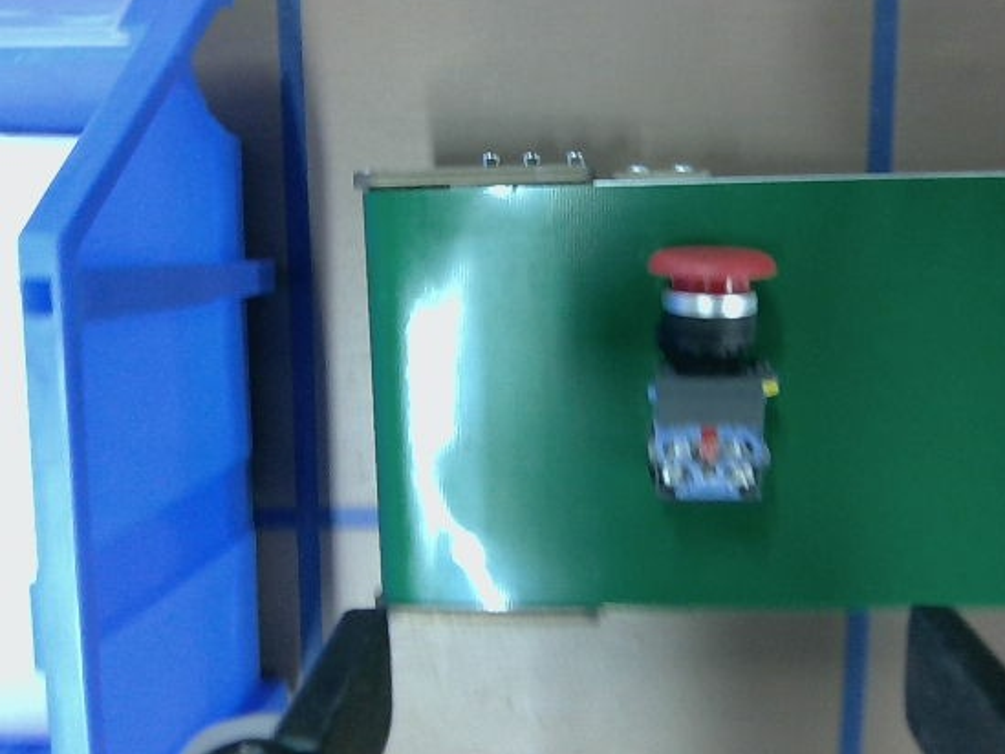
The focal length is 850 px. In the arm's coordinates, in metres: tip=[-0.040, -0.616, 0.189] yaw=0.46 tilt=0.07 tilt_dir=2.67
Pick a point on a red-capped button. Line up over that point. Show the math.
Red-capped button: pixel (698, 269)
Where the gripper would land: (647, 473)
Offset right in the image ≈ 0.018 m
Offset up in the image ≈ 0.067 m
Image right, in the arm's axes = (cos(yaw), sin(yaw)) = (cos(0.46), sin(0.46)) = (0.896, 0.444)
Image up, in the arm's axes = (-sin(yaw), cos(yaw)) = (-0.444, 0.896)
Move = offset right · image right + offset up · image up = 0.018 · (0.896, 0.444) + 0.067 · (-0.444, 0.896) = (-0.014, 0.068) m
Target = tip + move = (-0.040, -0.616) + (-0.014, 0.068) = (-0.054, -0.548) m
Distance to move = √((-0.014)² + 0.068²) = 0.069 m
Lined up before the move (within 0.02 m)? 0.069 ≥ 0.02, so no
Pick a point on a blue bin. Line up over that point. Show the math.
Blue bin: pixel (140, 279)
Where the gripper would land: (647, 473)
Offset right in the image ≈ -0.156 m
Offset up in the image ≈ 0.068 m
Image right, in the arm's axes = (cos(yaw), sin(yaw)) = (cos(0.46), sin(0.46)) = (0.896, 0.444)
Image up, in the arm's axes = (-sin(yaw), cos(yaw)) = (-0.444, 0.896)
Move = offset right · image right + offset up · image up = -0.156 · (0.896, 0.444) + 0.068 · (-0.444, 0.896) = (-0.170, -0.008) m
Target = tip + move = (-0.040, -0.616) + (-0.170, -0.008) = (-0.210, -0.624) m
Distance to move = √((-0.170)² + (-0.008)²) = 0.170 m
Lined up before the move (within 0.02 m)? 0.170 ≥ 0.02, so no
